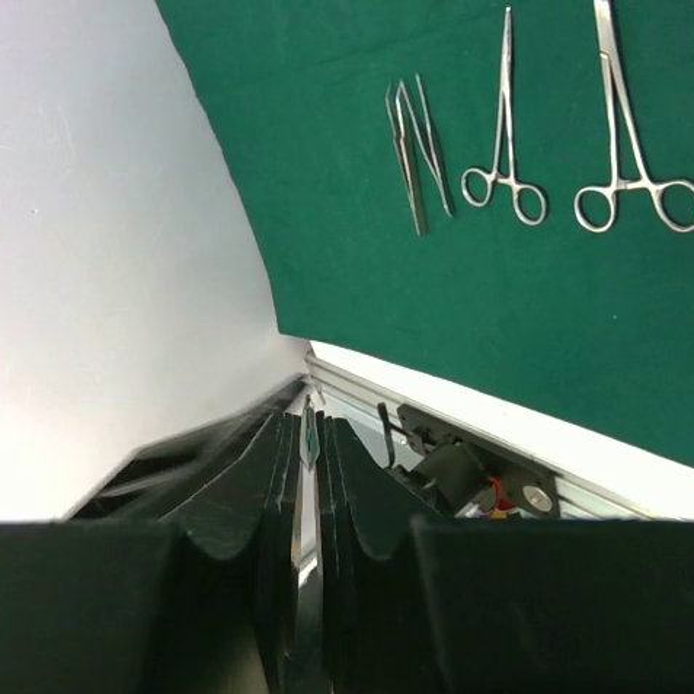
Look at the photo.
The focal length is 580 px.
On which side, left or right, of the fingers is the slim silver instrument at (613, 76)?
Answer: right
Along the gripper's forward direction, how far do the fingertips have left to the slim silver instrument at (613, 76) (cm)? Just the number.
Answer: 20.5
